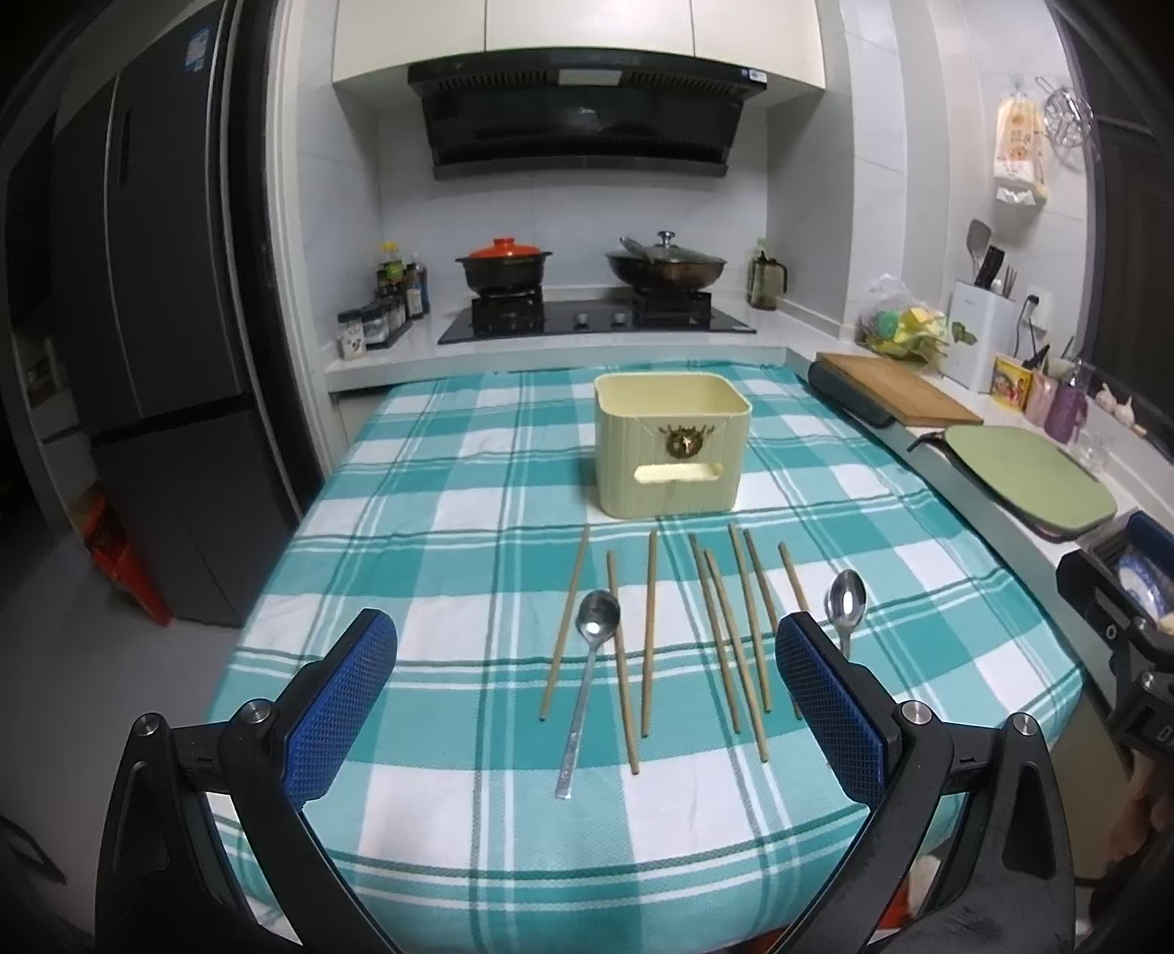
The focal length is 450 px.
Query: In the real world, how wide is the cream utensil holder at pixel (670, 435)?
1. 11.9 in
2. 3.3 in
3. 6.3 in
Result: 3.
